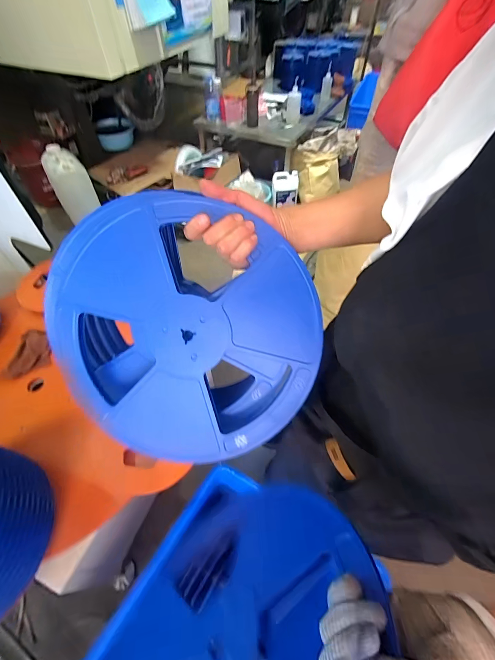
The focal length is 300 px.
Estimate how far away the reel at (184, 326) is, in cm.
38.0
